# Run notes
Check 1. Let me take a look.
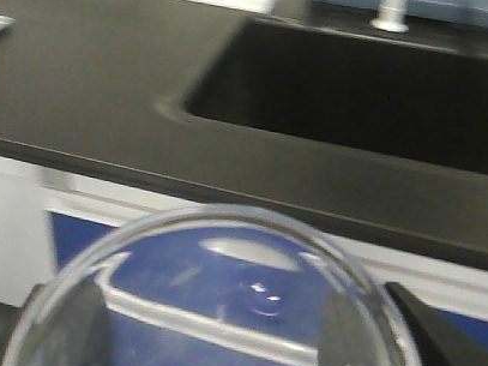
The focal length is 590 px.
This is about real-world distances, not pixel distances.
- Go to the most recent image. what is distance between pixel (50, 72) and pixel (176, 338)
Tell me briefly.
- 29.7 in
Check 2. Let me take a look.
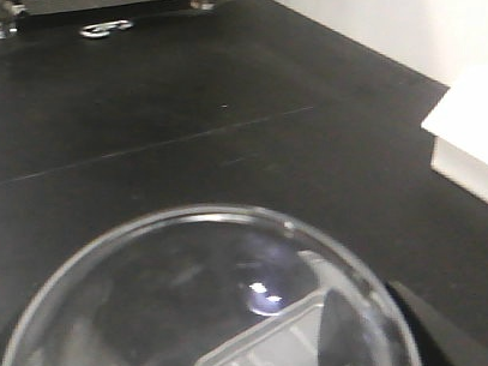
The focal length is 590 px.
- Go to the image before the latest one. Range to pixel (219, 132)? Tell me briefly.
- Close to 28.6 in.
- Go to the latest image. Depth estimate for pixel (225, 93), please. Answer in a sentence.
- Its depth is about 33.0 in.
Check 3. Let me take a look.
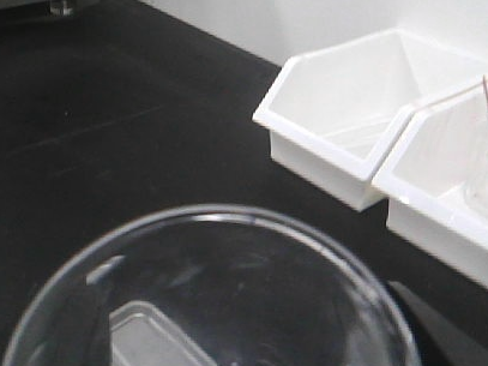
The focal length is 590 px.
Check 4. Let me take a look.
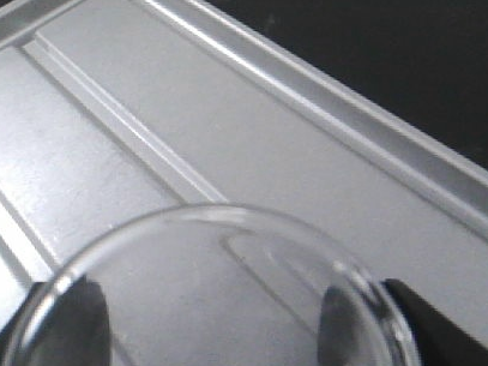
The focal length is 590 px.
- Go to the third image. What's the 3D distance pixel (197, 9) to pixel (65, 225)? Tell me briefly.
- Somewhere around 23.7 in.
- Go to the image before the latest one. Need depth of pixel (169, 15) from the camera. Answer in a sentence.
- It's about 43.7 in away.
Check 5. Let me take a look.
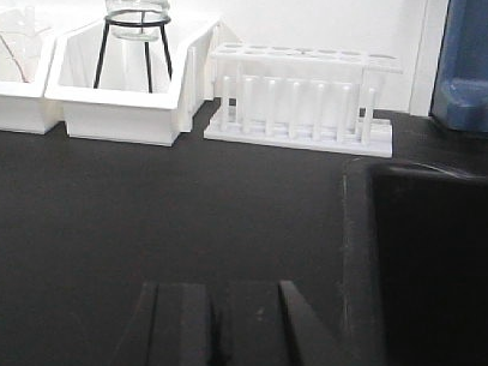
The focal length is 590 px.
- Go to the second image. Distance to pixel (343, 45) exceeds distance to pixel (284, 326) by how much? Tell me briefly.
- By about 36.3 in.
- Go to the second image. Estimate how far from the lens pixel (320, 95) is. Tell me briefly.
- Looks like 33.9 in.
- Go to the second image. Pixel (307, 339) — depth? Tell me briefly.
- Estimated at 4.6 in.
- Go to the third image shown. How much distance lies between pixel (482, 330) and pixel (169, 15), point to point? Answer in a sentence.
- My estimate is 32.6 in.
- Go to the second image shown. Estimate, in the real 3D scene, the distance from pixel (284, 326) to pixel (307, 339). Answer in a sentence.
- It's about 0.2 in.
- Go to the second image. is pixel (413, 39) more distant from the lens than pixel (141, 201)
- Yes.
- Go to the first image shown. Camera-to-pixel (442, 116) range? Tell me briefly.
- 41.3 in from the camera.
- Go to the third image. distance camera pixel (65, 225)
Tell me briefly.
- 22.2 in.
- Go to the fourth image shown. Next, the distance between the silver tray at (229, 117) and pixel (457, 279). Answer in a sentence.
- That's roughly 3.1 in.
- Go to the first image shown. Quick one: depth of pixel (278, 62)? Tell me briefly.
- Approximately 42.9 in.
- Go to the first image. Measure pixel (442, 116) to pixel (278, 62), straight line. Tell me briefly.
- Looks like 11.9 in.
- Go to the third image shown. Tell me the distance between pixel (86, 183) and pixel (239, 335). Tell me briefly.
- Straight line: 21.1 in.
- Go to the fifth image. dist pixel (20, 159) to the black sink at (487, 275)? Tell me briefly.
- About 20.7 in apart.
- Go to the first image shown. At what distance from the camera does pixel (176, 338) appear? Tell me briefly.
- Roughly 4.8 in.
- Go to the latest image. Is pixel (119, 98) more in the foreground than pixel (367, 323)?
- No.
